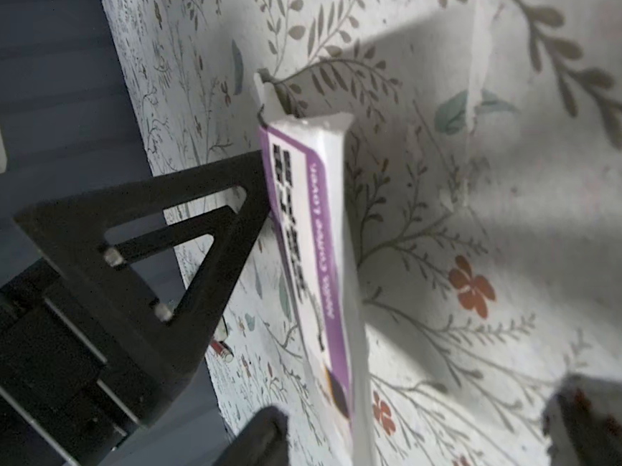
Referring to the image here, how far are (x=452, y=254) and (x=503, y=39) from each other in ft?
0.166

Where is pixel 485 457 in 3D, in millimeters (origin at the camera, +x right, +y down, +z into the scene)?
(46, 53, 126)

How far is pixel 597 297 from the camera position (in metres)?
0.076

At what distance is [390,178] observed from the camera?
126 millimetres

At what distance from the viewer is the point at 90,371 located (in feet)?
0.561

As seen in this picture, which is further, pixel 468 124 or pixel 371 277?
pixel 371 277

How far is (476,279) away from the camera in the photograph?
10.6 cm

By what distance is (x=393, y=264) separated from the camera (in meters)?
0.140

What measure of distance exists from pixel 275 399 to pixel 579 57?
1.024ft

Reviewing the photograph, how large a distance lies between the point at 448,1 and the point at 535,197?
3.9 centimetres

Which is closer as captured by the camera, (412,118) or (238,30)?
(412,118)

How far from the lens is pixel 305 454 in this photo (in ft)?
1.009

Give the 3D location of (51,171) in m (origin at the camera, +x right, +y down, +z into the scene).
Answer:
(-0.283, -0.072, 0.629)

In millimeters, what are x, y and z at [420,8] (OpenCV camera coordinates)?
(23, -44, 94)

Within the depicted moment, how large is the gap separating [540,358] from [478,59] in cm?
5.8

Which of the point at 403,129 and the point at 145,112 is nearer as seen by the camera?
the point at 403,129

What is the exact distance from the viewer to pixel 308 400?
0.268 m

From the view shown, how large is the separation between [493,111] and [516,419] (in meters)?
0.067

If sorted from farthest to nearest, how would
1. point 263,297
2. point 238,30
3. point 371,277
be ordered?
point 263,297 → point 238,30 → point 371,277

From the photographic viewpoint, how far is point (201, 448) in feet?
2.318

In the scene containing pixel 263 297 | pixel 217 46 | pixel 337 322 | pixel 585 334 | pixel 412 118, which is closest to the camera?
pixel 585 334

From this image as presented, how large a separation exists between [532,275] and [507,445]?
0.047 meters

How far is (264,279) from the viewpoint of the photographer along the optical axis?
0.282 metres
